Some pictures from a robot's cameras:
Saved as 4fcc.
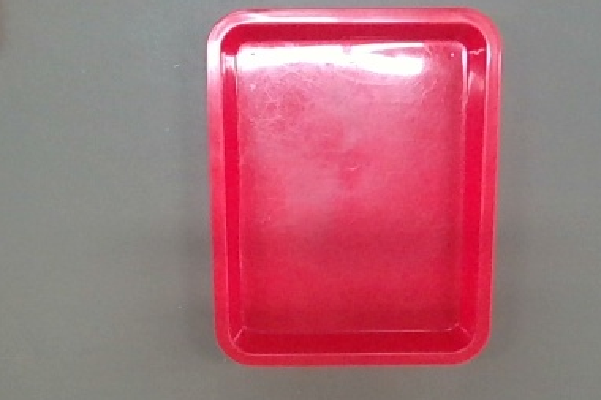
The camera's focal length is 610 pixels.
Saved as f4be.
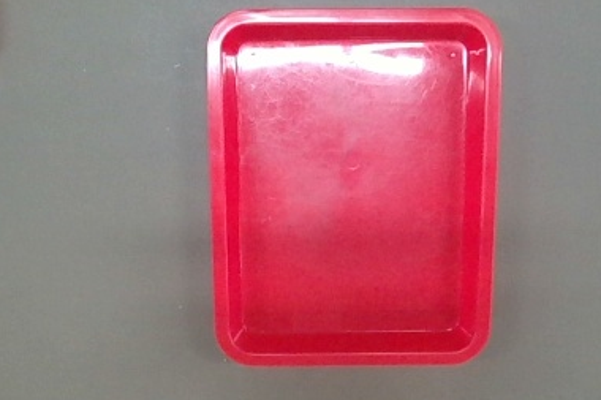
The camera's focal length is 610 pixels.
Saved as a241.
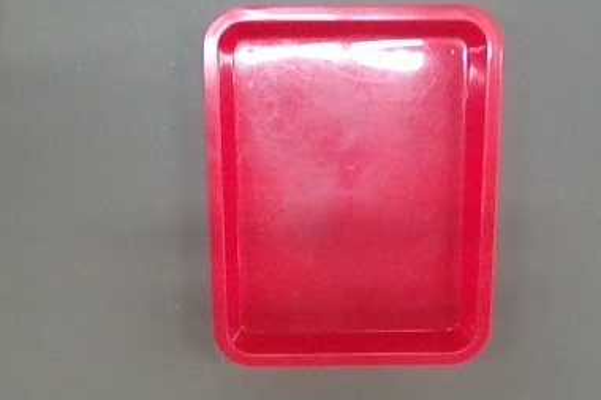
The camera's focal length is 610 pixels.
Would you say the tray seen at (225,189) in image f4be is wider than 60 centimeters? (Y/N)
N

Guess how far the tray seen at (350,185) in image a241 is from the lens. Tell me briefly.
Depth: 58.7 centimeters.

